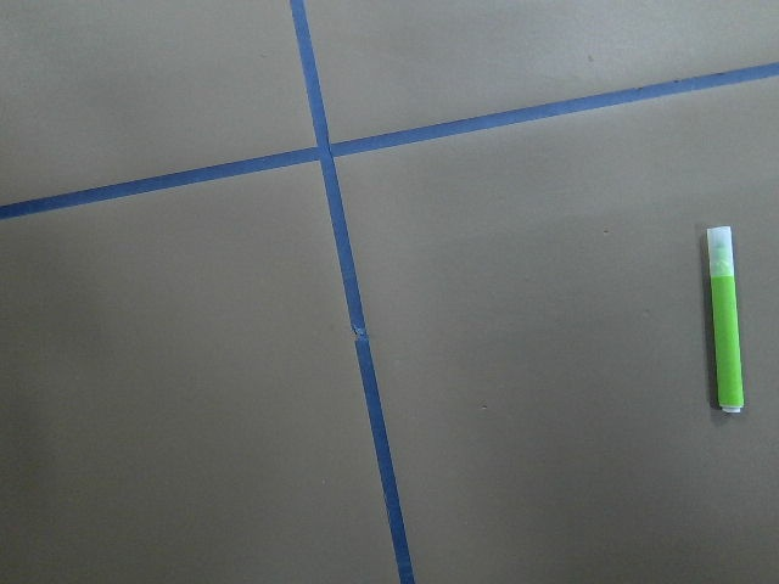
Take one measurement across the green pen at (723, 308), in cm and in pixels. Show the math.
Real size ~ 13.5 cm
Opposite edges: (718, 226), (731, 412)
Apparent size = sqrt((731 - 718)**2 + (412 - 226)**2) = 186 px
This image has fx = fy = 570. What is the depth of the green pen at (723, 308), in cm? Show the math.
Depth = focal length * real size / apparent size = 570 * 13.5 / 186 = 41.4 cm
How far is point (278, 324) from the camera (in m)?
0.409
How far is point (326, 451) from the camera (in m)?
0.405
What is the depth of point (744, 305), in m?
0.414
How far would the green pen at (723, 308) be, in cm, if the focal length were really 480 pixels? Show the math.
Depth = focal length * real size / apparent size = 480 * 13.5 / 186 = 34.8 cm
